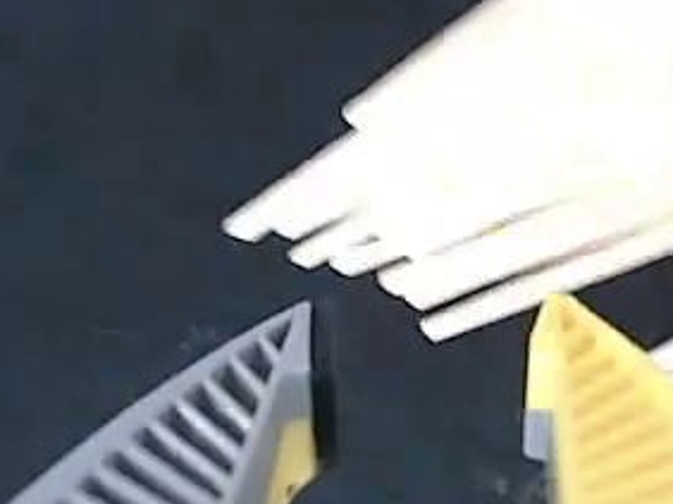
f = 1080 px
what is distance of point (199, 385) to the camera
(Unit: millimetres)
113 mm

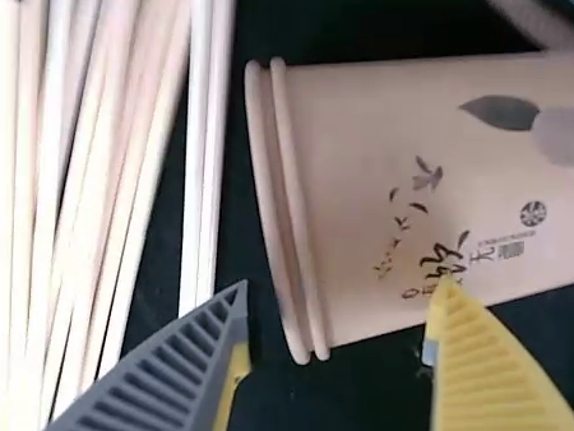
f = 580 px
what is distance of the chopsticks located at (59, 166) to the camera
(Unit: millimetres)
189 mm

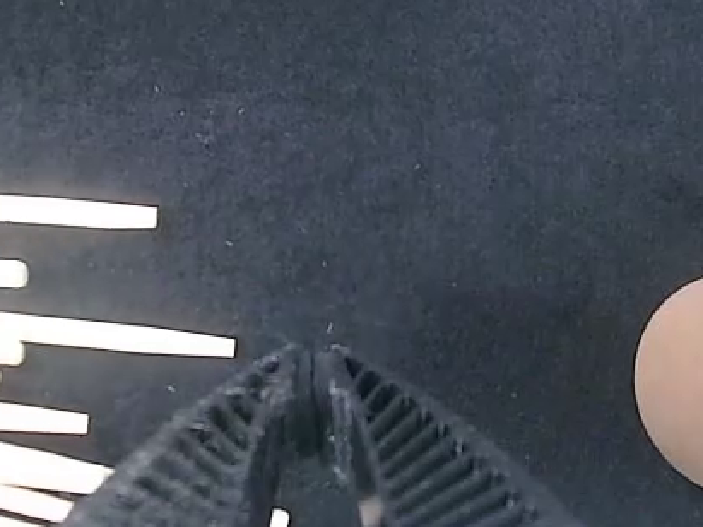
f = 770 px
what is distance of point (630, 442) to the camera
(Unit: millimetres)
172 mm

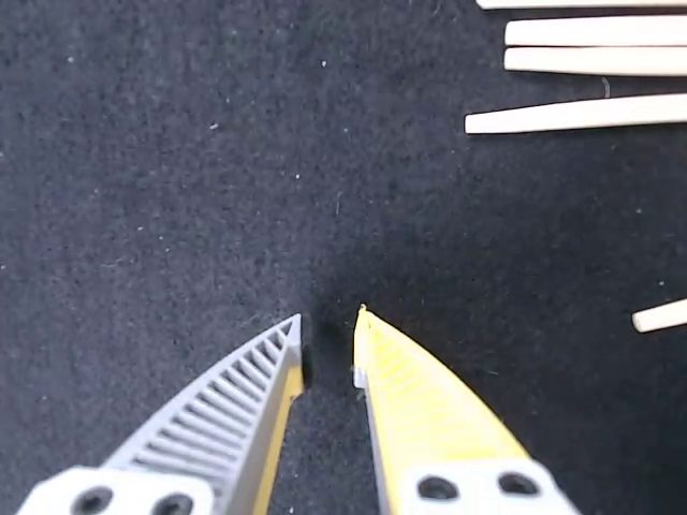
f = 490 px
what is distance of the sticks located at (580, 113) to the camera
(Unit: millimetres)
109 mm

